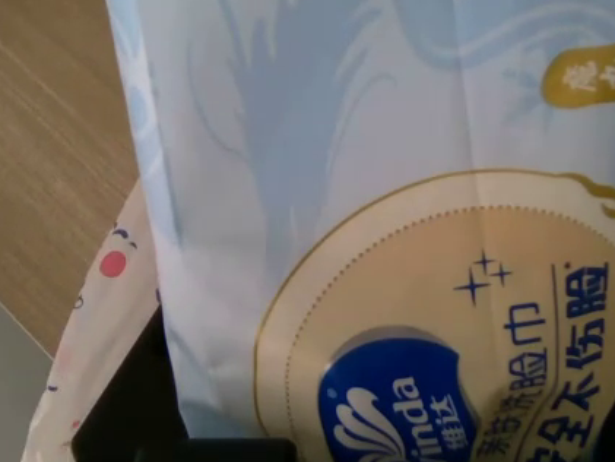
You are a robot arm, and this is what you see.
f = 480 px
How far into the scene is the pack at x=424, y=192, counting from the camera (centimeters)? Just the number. 6
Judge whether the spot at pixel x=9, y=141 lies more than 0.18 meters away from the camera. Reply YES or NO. YES.
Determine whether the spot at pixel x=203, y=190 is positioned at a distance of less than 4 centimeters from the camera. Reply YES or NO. NO.
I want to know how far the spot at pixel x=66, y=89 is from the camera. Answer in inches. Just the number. 15
